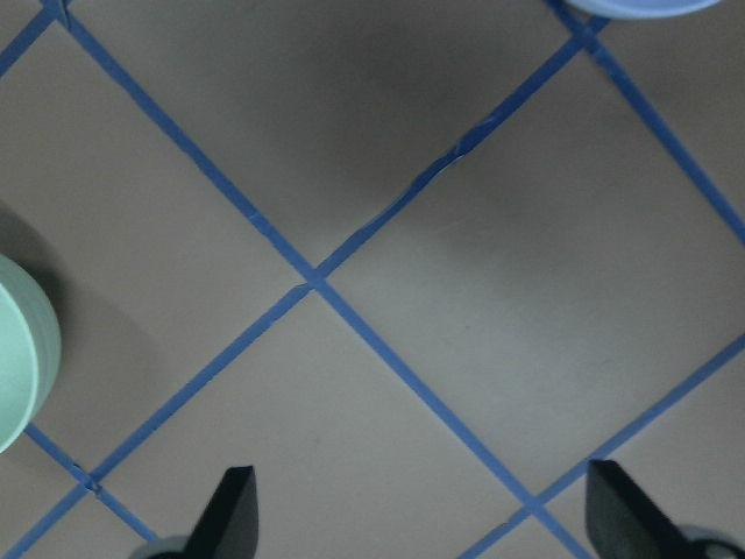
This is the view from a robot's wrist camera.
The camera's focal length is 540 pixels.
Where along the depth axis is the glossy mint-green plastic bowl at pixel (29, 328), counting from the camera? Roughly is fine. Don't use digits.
Thirty centimetres

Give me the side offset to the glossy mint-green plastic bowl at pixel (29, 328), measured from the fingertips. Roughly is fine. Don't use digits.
Left by twenty-one centimetres

